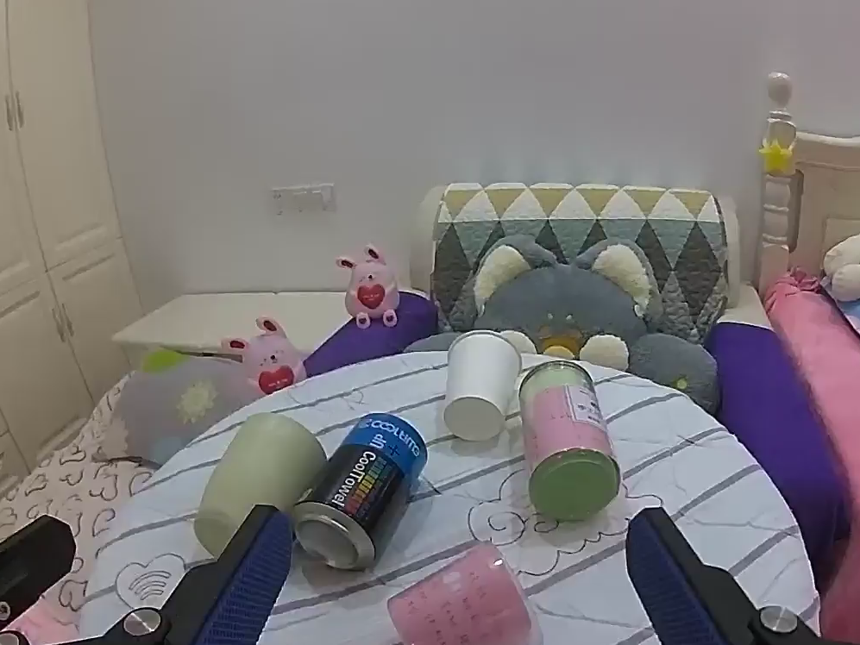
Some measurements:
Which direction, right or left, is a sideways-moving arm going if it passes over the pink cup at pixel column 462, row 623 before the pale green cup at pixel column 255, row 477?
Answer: Left.
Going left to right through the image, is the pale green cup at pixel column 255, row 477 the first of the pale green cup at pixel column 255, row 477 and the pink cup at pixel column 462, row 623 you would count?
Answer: Yes.
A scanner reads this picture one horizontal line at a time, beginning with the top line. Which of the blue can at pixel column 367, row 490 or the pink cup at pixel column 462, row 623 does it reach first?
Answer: The blue can.
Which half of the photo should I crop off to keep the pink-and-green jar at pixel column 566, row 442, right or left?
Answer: Left.
